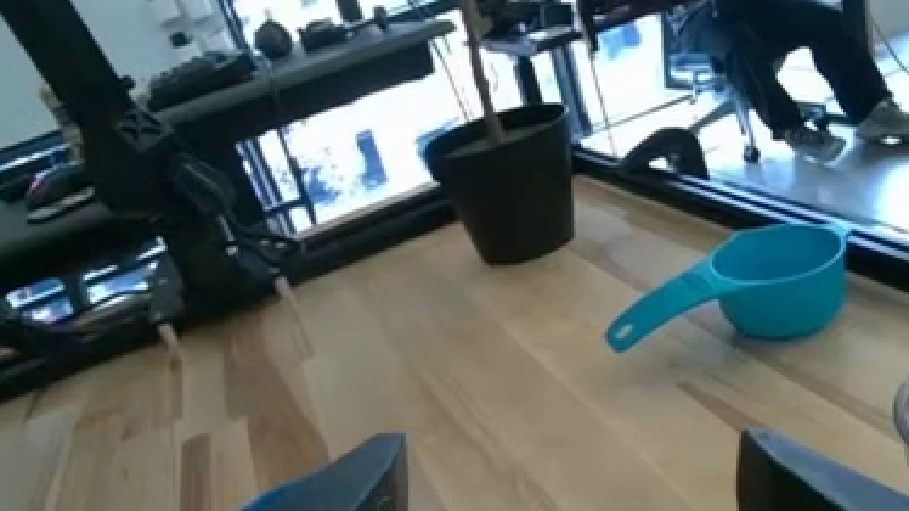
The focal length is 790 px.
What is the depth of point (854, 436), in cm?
34.3
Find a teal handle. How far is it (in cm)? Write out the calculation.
Position in the image: (696, 288)
Opposite edges: (608, 337), (718, 275)
Size in the image = sqrt((718 - 608)^2 + (337 - 275)^2) = 126 px
Real size: about 6.7 cm
Distance from the camera = focal length * real size / size in the image = 790 * 6.7 / 126 = 42.0 cm
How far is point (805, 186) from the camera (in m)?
2.750
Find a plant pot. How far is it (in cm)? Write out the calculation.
Position in the image: (506, 181)
Opposite edges: (452, 207), (570, 168)
Size in the image = sqrt((570 - 452)^2 + (207 - 168)^2) = 124 px
Real size: about 9.7 cm
Distance from the camera = focal length * real size / size in the image = 790 * 9.7 / 124 = 61.8 cm
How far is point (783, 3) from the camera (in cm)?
257.9
